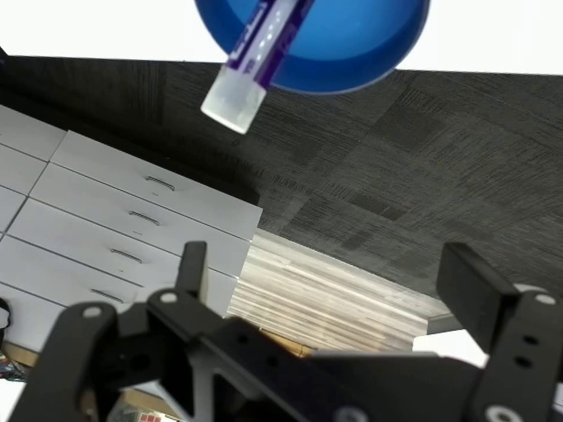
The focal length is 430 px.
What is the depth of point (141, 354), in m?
0.113
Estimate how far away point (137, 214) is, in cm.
162.9
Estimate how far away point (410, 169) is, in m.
1.365
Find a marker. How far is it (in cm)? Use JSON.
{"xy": [260, 61], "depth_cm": 14.9}
